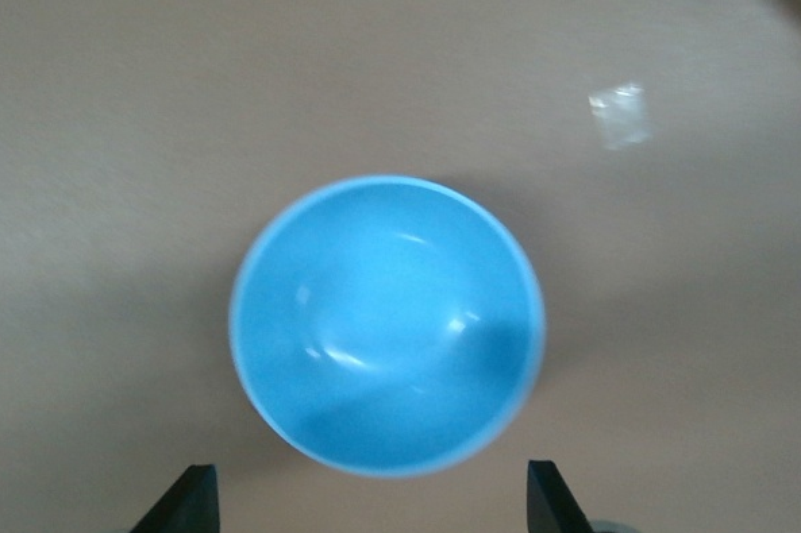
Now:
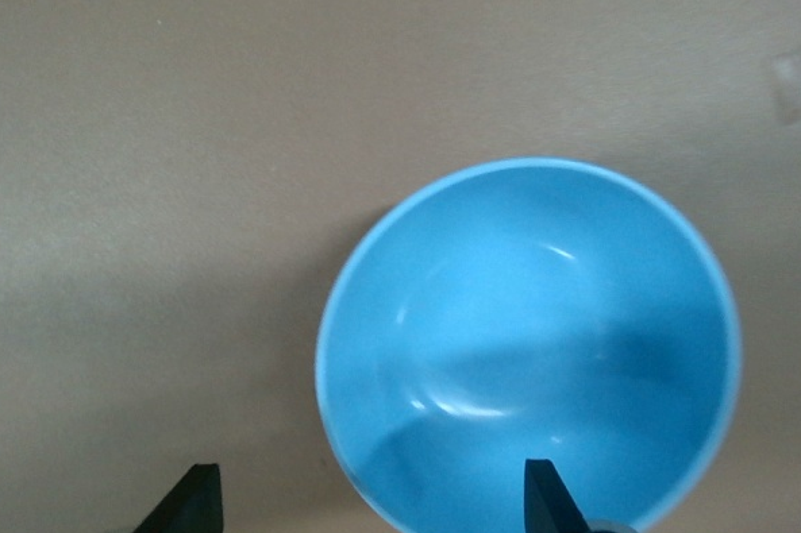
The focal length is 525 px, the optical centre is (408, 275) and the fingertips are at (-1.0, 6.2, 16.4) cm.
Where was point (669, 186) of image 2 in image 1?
[519, 193]
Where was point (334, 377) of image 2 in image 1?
[249, 345]
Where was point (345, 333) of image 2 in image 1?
[256, 308]
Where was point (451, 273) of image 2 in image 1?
[342, 262]
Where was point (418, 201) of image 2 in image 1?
[306, 206]
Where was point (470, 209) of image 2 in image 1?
[350, 213]
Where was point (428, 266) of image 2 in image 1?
[322, 256]
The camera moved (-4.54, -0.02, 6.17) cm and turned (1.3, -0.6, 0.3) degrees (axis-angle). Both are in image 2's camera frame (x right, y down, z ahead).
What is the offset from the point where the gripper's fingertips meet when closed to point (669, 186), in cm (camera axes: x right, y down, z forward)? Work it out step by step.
In image 1: (519, 193)
Lens distortion: small
Corrected for the turn = (519, 193) rotated by (-1.3, 0.6, -0.3) degrees = (524, 204)
Parallax in x = 524 − 669 = -145 px
Pixels from centre = 524 − 408 = 116 px
Depth = (focal length × move right − pixels from centre × move ahead) / parallax = (525 × (-4.54) − 116 × 6.17) / (-145) = (-2383.5 − 715.72) / (-145) = -3099.22 / (-145) = 21.4 cm
Right of the camera = (x − centre x) × depth / focal length = (669 − 408) × 21.4 / 525 = 10.6 cm
Down from the camera = (y − centre y) × depth / focal length = (186 − 275) × 21.4 / 525 = -3.6 cm
Offset = (right, down, depth) − fingertips = (10.6, -3.6, 21.4) − (-1.0, 6.2, 16.4) = (11.6, -9.8, 5.0) cm
Between the fingers? no
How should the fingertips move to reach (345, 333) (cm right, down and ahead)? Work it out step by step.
In image 1: (256, 308)
Lens distortion: small
Corrected for the turn = (256, 308) rotated by (-1.3, 0.6, -0.3) degrees = (262, 321)
Parallax in x = 262 − 345 = -83 px
Pixels from centre = 262 − 408 = -146 px
Depth = (focal length × move right − pixels from centre × move ahead) / parallax = (525 × (-4.54) − (-146) × 6.17) / (-83) = (-2383.5 − (-900.82)) / (-83) = -1482.68 / (-83) = 17.9 cm
Right of the camera = (x − centre x) × depth / focal length = (345 − 408) × 17.9 / 525 = -2.1 cm
Down from the camera = (y − centre y) × depth / focal length = (333 − 275) × 17.9 / 525 = 2.0 cm
Offset = (right, down, depth) − fingertips = (-2.1, 2.0, 17.9) − (-1.0, 6.2, 16.4) = (-1.1, -4.2, 1.5) cm
Between the fingers? no
